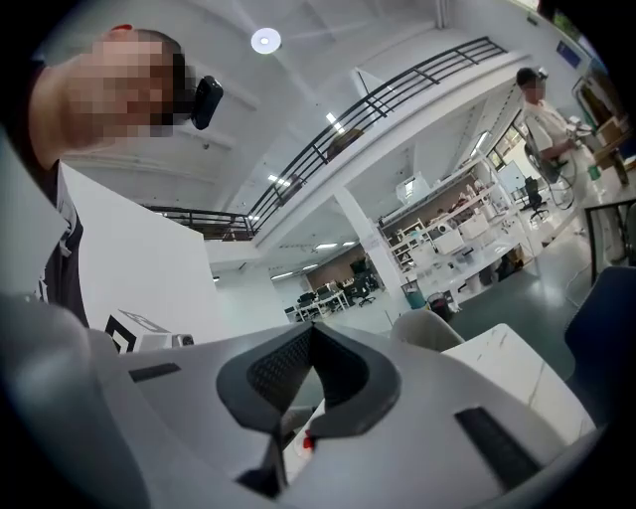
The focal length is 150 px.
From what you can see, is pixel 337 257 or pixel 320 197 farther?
pixel 337 257

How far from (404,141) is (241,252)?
3597 mm

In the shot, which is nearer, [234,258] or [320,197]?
[320,197]

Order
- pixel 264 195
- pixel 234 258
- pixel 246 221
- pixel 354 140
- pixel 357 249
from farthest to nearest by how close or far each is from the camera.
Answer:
pixel 357 249
pixel 246 221
pixel 264 195
pixel 234 258
pixel 354 140

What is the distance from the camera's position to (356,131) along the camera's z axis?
2.277 meters

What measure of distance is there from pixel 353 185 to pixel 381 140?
80.1 cm

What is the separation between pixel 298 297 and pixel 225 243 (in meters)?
4.184

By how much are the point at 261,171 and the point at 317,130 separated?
89.07 inches

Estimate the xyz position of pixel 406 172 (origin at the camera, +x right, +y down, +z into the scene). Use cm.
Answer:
(209.1, -183.2, 294.0)

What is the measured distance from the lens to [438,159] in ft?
8.686

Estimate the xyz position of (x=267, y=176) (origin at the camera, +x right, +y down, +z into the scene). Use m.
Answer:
(-1.761, -2.682, 4.902)

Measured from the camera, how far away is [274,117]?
9.319ft

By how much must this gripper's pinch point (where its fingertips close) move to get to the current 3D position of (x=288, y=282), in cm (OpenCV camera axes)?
(-122.7, 132.6, 627.3)

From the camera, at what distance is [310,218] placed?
2752 mm

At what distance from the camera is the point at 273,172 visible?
4.870m

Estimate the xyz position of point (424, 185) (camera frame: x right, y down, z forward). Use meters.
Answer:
(1.418, -0.866, 1.626)

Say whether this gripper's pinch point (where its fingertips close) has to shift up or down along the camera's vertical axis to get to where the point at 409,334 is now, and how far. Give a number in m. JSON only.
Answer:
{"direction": "down", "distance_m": 0.407}

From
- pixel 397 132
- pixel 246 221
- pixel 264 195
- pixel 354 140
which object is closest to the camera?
pixel 397 132

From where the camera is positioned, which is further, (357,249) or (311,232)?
(357,249)

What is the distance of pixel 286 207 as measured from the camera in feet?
8.877

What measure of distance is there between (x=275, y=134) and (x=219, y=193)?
271.6 cm

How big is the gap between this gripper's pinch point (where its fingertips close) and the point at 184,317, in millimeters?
1170

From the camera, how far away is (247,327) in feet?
11.314

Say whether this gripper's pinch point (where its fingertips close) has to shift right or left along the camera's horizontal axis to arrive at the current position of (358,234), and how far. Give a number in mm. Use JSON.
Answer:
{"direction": "right", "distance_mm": 609}

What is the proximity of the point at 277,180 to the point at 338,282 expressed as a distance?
4.546 meters

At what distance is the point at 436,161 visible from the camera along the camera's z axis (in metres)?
2.699

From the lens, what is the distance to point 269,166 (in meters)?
4.549
